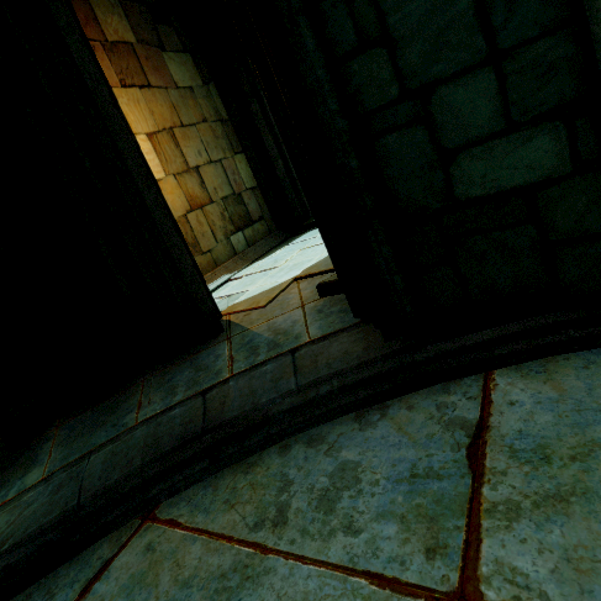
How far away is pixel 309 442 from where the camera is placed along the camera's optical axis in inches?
87.9

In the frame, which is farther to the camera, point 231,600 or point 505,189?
point 505,189

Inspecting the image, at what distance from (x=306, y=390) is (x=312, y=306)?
5.32 ft

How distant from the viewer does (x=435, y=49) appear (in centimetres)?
183

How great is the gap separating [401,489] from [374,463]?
204 millimetres

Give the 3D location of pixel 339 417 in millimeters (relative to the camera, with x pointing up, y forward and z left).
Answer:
(-653, 2320, -222)

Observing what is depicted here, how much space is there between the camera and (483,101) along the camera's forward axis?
6.05ft

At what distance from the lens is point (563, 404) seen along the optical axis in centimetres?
178

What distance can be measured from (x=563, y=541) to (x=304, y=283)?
3811mm

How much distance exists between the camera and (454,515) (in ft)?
5.03

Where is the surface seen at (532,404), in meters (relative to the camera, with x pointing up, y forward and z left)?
(-0.46, 1.85, -1.05)

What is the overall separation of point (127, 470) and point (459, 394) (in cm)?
206

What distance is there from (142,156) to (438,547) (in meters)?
4.41

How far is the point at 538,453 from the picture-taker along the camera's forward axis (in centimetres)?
162

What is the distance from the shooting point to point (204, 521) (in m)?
2.02

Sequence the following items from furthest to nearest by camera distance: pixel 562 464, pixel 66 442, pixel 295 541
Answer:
pixel 66 442, pixel 295 541, pixel 562 464

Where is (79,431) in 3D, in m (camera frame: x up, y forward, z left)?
(-1.10, 3.48, 1.90)

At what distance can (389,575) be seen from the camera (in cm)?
144

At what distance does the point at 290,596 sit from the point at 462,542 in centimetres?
64

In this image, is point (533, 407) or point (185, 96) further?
point (185, 96)

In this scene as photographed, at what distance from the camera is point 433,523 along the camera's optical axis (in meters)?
1.54

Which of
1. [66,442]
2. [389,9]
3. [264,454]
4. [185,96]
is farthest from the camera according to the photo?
[185,96]

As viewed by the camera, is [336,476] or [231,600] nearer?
[231,600]
